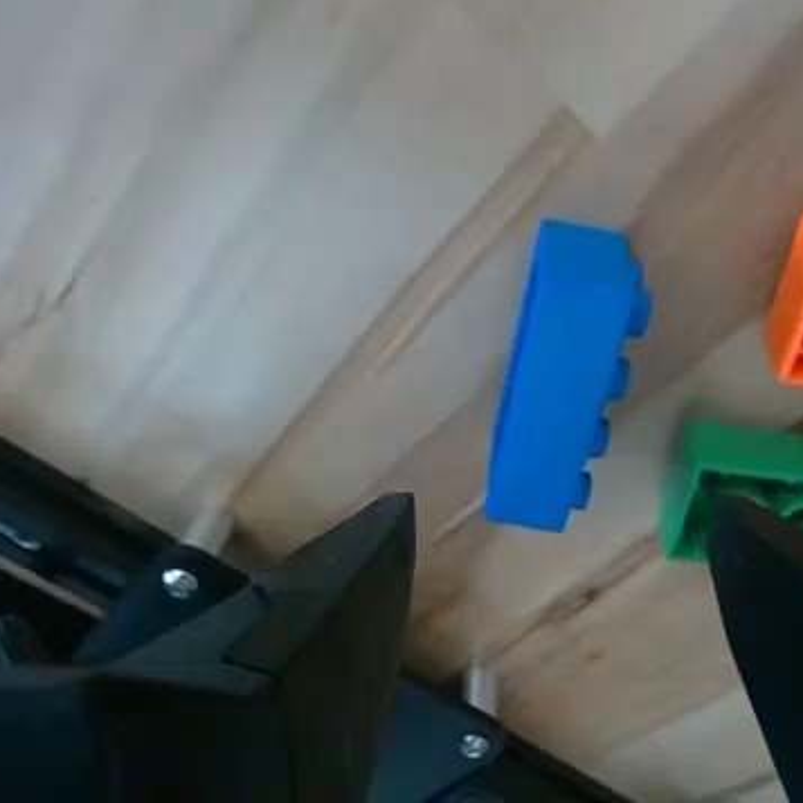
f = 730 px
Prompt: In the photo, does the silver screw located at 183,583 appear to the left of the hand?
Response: Yes.

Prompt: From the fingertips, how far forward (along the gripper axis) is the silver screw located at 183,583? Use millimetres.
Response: 74

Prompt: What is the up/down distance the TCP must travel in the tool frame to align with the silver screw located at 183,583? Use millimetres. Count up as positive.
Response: -59

